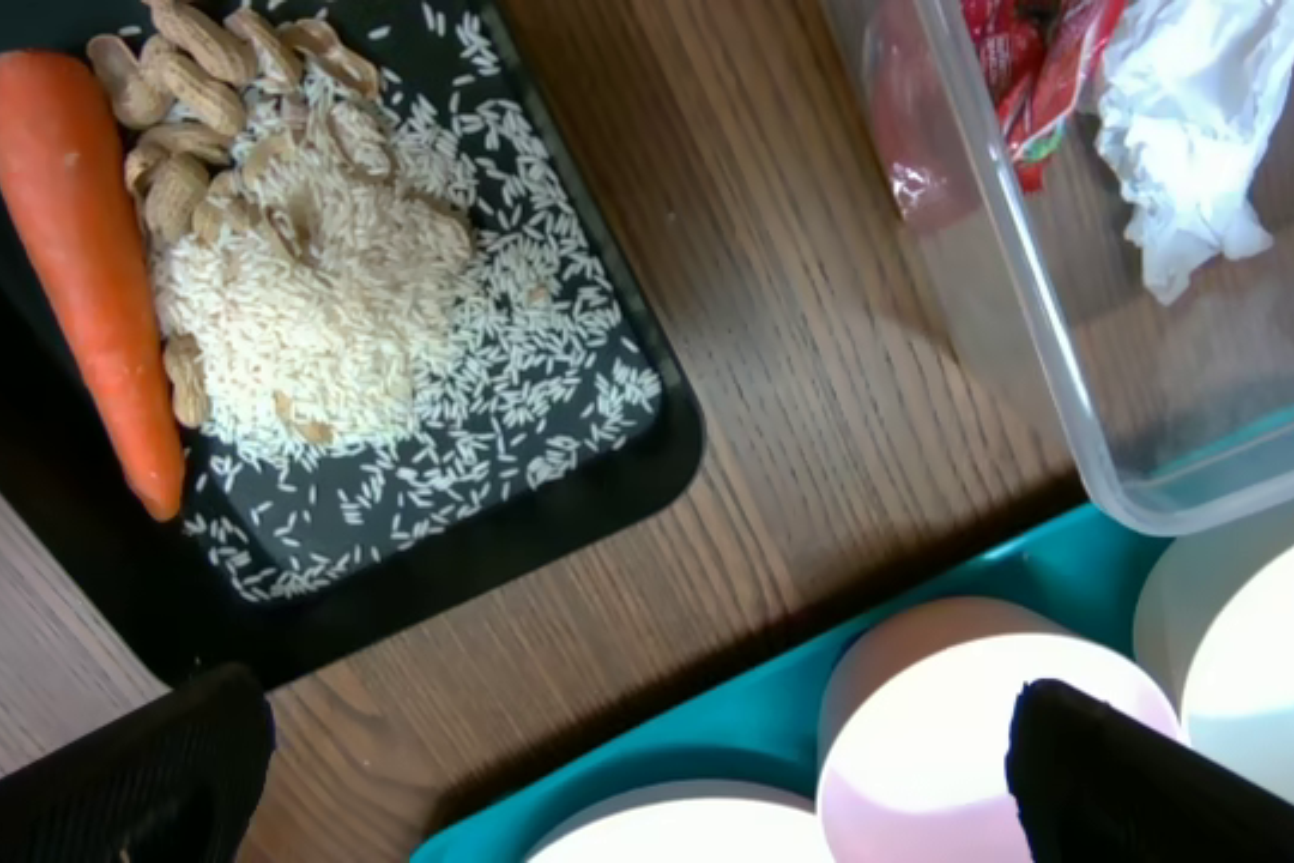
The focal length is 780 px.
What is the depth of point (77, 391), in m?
0.246
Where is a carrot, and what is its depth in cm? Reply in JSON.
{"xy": [89, 264], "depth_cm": 21.1}
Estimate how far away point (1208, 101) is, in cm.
20.9
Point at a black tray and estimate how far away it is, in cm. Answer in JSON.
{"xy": [588, 473], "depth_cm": 26.0}
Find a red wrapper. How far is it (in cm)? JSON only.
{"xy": [1024, 70], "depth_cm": 20.8}
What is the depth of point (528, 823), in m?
0.307
